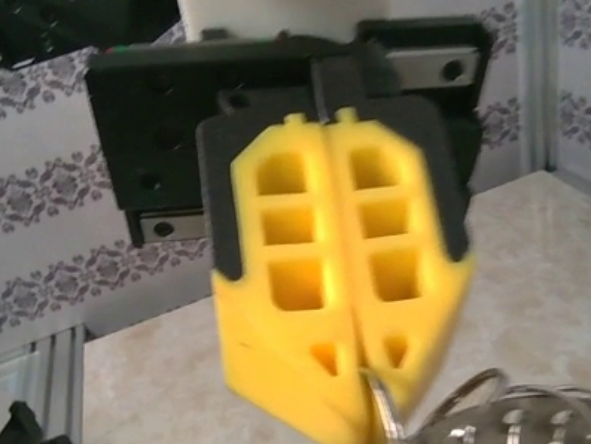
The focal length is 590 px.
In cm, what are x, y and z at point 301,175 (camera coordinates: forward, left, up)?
(12.3, -0.1, 1.0)

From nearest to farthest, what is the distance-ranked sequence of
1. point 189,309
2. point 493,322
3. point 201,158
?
point 201,158 → point 493,322 → point 189,309

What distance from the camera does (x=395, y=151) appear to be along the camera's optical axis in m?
0.124

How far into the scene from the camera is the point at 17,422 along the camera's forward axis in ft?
1.592

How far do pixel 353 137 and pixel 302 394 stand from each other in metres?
0.054

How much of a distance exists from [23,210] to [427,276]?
2.371 ft

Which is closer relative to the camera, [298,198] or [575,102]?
[298,198]

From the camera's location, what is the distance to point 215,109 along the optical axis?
0.144 m

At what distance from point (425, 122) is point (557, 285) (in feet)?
1.988

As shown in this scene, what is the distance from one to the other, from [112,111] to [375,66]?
63 millimetres

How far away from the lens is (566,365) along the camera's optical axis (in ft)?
1.849

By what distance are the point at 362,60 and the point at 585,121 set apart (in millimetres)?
786

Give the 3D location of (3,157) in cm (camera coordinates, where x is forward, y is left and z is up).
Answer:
(70.0, 35.1, 7.8)

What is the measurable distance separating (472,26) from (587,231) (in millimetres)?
660

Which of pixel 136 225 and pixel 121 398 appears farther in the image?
pixel 121 398

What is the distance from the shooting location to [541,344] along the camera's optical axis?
59.3 cm

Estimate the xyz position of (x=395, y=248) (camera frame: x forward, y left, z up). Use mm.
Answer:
(112, -19, -5)

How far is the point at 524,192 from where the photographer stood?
84.3 cm

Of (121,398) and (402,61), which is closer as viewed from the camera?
(402,61)

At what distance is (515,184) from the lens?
2.848 feet

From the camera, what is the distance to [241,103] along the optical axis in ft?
0.467

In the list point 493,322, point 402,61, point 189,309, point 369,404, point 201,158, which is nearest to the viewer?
point 369,404

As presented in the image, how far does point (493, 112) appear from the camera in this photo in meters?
0.876
